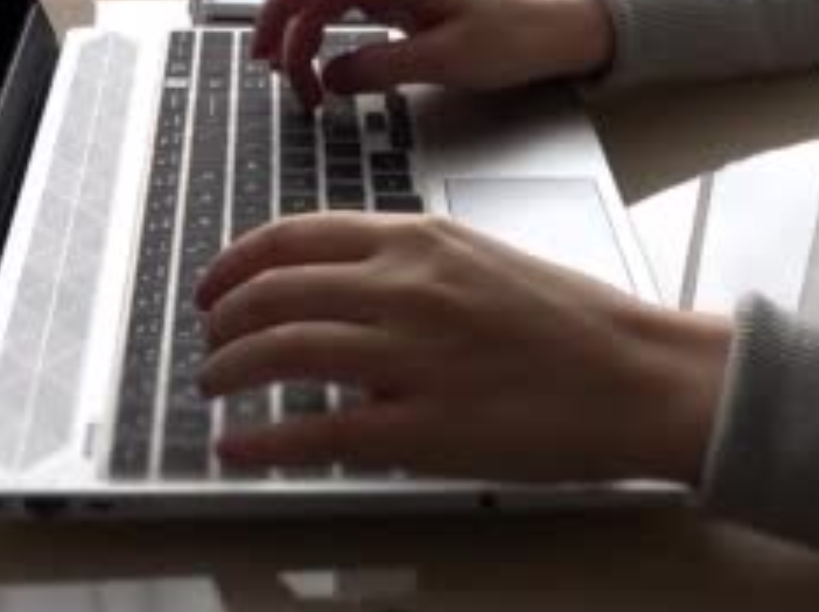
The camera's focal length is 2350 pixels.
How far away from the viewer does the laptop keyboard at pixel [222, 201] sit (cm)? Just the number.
77.9
